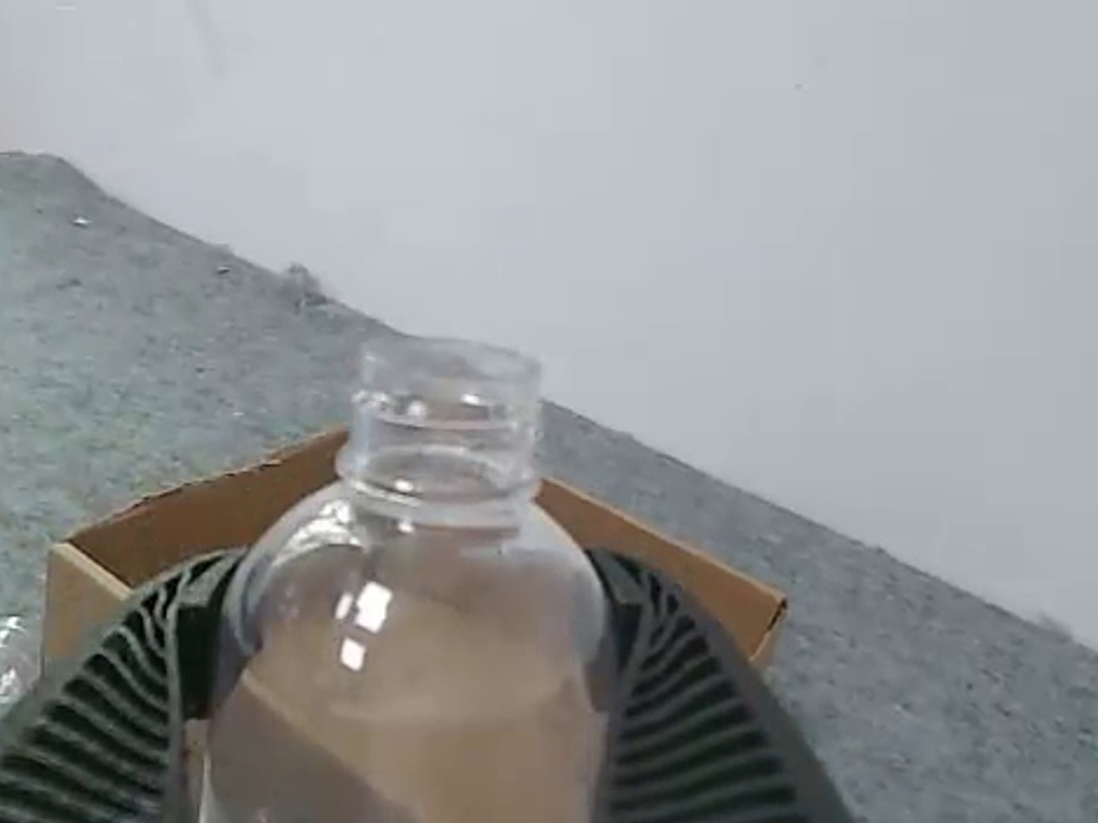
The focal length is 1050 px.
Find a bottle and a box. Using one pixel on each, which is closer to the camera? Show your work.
Bottle: at (414, 671), depth ~ 10.3 cm
Box: at (226, 509), depth ~ 33.7 cm
Depths: 10.3 < 33.7
Closer to the camera: bottle
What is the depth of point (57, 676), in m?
0.10
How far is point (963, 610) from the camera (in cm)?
44.4
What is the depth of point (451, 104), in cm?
55.0
